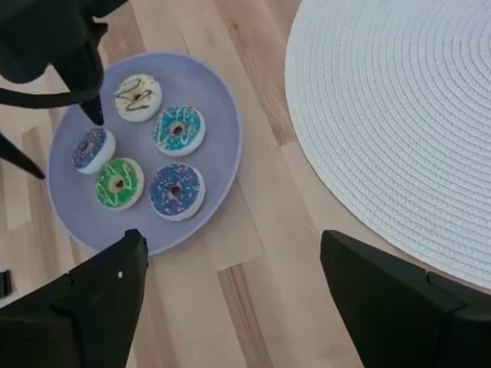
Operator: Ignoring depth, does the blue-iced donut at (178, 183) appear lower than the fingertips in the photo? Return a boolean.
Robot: False
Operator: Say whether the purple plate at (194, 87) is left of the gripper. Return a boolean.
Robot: True
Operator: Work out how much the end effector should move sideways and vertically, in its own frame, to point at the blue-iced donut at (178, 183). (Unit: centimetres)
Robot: 3.3cm left, then 4.3cm down
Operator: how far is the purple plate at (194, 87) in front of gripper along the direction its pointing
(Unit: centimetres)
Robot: 23.2cm
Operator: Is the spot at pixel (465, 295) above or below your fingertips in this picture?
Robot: Below
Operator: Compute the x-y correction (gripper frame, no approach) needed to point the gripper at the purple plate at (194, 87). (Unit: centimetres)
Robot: 2.0cm left, then 3.1cm up
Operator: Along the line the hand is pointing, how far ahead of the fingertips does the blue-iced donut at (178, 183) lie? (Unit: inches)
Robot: 6.7in
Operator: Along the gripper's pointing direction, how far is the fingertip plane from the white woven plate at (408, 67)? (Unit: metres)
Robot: 0.184m
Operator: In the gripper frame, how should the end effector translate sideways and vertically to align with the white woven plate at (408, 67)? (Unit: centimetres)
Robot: 15.2cm right, then 5.0cm up
